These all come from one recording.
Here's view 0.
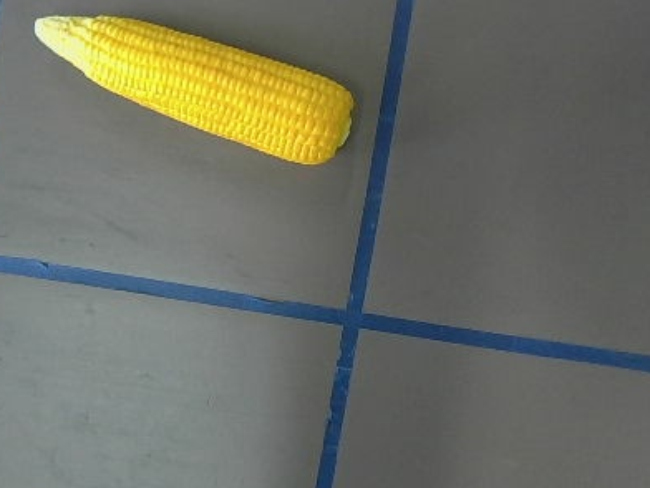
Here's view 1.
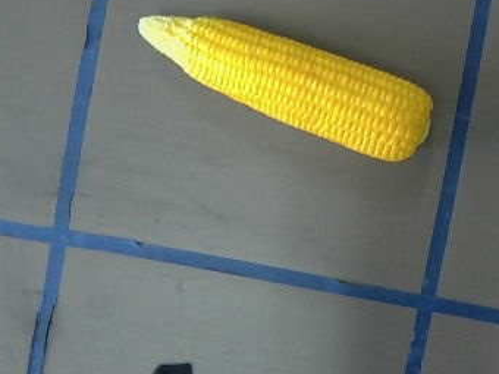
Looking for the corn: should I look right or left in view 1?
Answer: right
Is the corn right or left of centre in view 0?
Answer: left
